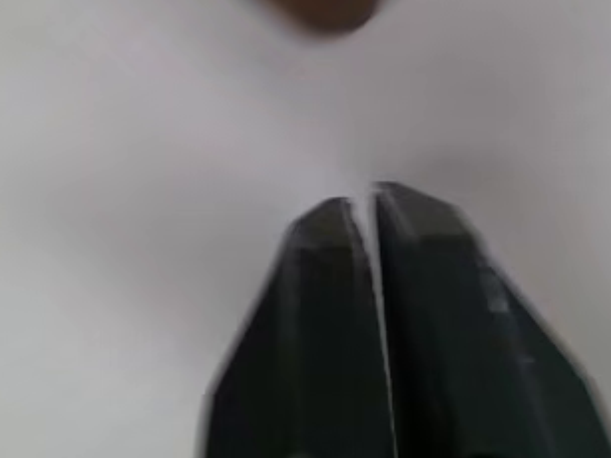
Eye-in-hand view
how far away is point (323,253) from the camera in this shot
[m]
0.08 metres
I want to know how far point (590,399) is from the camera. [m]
0.07 metres
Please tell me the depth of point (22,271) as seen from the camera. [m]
0.13 metres
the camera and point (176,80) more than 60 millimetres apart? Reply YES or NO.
YES
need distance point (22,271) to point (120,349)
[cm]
2 centimetres
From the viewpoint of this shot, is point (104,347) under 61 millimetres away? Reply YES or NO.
NO
